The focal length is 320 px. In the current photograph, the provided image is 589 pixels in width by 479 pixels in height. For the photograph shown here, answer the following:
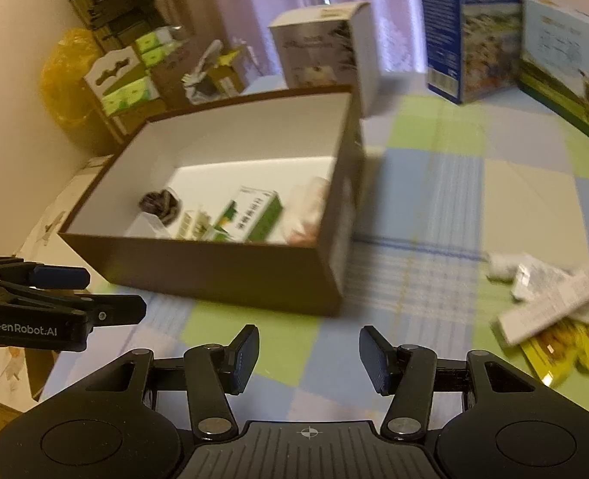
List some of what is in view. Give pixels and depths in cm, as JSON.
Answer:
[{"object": "brown box", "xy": [223, 268], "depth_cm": 26.4}, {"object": "green-and-white carton", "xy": [254, 216], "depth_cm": 35.7}]

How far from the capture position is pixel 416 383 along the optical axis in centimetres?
6.9

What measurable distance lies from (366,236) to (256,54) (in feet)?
4.458

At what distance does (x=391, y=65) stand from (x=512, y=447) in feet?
4.899

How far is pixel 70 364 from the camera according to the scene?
1.048 feet

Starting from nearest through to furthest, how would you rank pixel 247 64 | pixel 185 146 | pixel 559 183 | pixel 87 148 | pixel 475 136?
pixel 559 183
pixel 475 136
pixel 185 146
pixel 247 64
pixel 87 148

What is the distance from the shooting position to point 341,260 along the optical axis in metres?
0.281

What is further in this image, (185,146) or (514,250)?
(185,146)

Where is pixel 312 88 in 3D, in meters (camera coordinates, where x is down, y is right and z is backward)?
(-0.179, 0.020, -0.351)

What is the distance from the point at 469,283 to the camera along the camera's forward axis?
0.273 m

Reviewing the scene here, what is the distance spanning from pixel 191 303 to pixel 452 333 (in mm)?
269

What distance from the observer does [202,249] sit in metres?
0.246

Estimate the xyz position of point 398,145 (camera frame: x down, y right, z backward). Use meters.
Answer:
(-0.132, 0.144, -0.418)

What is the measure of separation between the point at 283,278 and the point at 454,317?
15.7 centimetres

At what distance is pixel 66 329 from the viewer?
0.133 m

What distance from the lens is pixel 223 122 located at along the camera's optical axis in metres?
0.423

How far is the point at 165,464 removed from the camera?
0.042 metres

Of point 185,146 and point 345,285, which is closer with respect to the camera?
point 345,285
